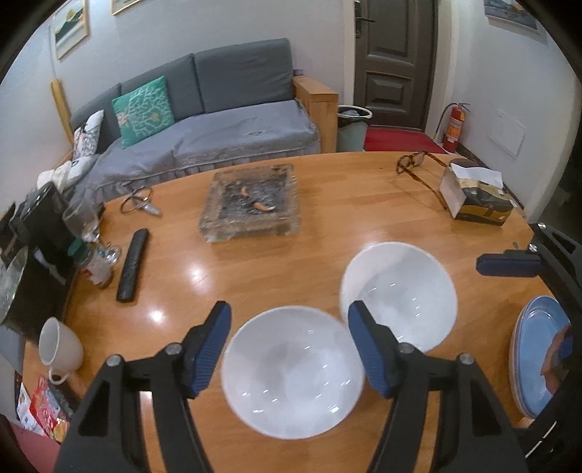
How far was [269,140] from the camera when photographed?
33.74 inches

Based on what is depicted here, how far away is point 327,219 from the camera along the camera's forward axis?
0.359m

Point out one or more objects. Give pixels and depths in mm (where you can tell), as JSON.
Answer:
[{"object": "blue plates", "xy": [538, 357]}, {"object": "worktop", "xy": [364, 204], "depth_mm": 379}]

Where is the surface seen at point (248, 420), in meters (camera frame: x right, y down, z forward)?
(-0.033, 0.139, 0.135)

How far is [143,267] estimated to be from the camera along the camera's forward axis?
0.316m

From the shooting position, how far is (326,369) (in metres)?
0.198

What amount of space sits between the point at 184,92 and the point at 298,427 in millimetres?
1640

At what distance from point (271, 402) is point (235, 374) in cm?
4.5

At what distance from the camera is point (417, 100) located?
5.066 feet

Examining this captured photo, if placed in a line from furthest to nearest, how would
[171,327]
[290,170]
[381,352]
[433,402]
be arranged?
[290,170]
[171,327]
[433,402]
[381,352]

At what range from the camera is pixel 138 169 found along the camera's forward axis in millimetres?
841

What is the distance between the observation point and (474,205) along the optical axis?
30.2cm

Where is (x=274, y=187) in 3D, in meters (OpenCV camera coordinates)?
(-0.029, -0.108, 0.401)

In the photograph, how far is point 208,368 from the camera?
78 mm

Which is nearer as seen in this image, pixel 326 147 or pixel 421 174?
pixel 421 174

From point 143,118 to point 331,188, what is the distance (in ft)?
4.532

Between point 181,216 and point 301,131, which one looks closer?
point 181,216

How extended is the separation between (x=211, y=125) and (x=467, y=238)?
1222 mm
